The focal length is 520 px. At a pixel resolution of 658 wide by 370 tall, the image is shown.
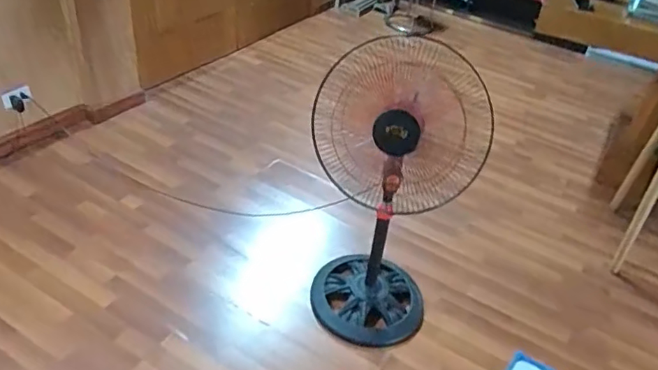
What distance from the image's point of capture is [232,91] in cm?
275.7

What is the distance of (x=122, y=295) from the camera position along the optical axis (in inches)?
66.11

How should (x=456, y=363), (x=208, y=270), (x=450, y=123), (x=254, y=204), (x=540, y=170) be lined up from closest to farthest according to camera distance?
(x=450, y=123), (x=456, y=363), (x=208, y=270), (x=254, y=204), (x=540, y=170)

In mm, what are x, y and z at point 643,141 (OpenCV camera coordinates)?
(1345, -187, 2217)

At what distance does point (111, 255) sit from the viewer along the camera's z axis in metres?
1.772

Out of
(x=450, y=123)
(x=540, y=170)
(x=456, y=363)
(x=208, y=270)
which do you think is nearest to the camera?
(x=450, y=123)

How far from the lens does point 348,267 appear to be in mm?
1819

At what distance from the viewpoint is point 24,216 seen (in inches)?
73.29

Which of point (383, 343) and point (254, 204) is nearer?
point (383, 343)

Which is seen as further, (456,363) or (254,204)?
(254,204)

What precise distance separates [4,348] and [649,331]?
2045 mm

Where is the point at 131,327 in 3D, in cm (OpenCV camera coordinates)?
(-60.8, 43.8, 159.9)

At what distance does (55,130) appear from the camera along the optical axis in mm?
2163

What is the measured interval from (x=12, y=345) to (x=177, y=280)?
19.97 inches

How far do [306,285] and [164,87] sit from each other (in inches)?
54.72

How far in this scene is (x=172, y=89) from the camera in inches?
104.41

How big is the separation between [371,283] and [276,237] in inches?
15.75

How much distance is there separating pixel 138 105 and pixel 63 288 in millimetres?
1084

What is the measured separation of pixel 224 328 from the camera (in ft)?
5.341

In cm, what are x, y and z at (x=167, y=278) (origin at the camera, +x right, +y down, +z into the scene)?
(-55.7, 32.1, 178.9)

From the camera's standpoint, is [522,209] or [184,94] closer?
[522,209]

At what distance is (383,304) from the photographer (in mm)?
1720

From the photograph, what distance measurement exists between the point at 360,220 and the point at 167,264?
70.3 centimetres
